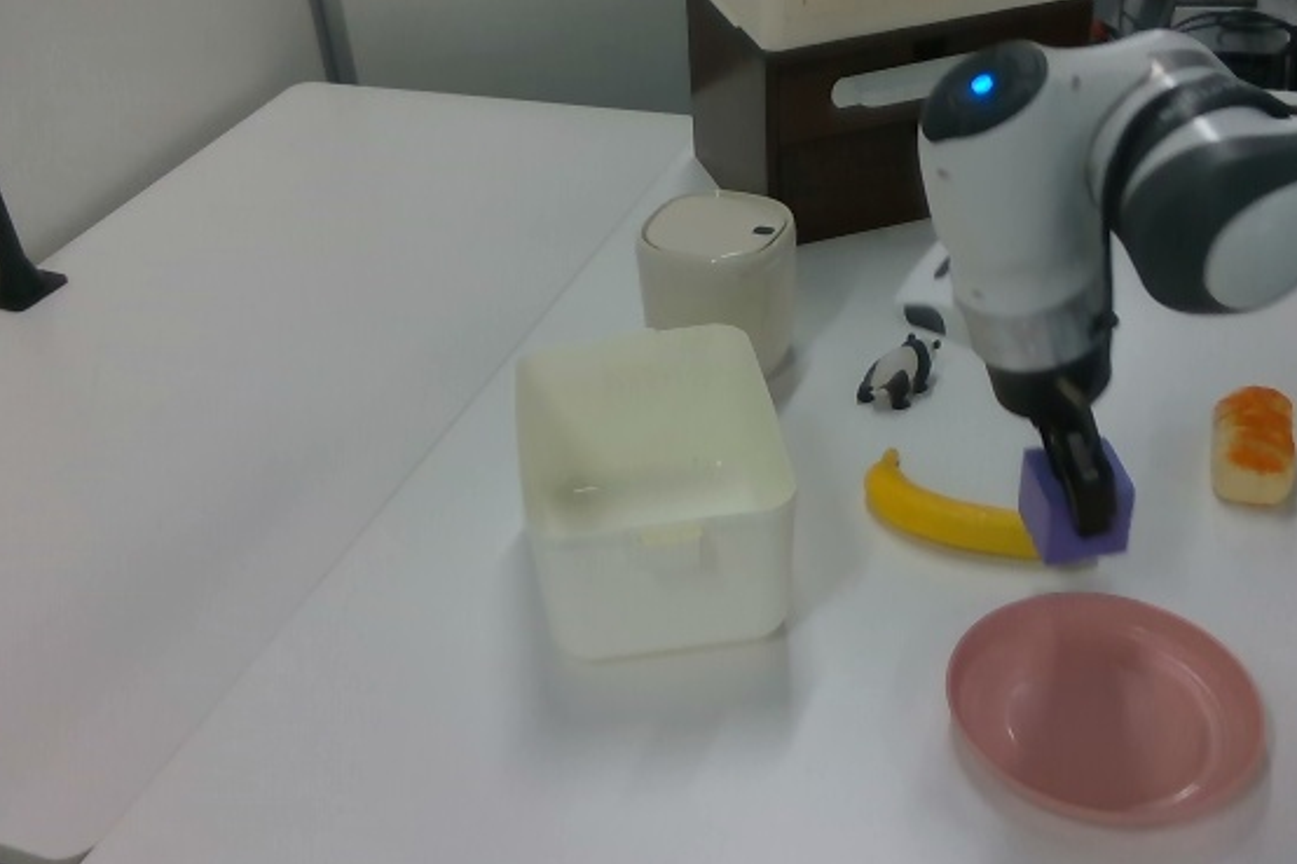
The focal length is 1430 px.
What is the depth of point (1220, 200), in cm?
68.9
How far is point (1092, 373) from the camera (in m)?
0.866
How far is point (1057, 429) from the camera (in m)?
0.896
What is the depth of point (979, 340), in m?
0.854
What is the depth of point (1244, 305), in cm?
72.1
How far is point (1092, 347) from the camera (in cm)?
85.8
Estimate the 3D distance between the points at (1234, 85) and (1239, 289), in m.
0.116
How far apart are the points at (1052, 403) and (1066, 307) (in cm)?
8.3
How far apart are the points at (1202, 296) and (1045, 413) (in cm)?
17.8
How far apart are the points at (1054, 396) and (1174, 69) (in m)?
0.209
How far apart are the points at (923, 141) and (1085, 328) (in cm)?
15.5
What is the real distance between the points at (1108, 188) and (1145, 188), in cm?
3.7
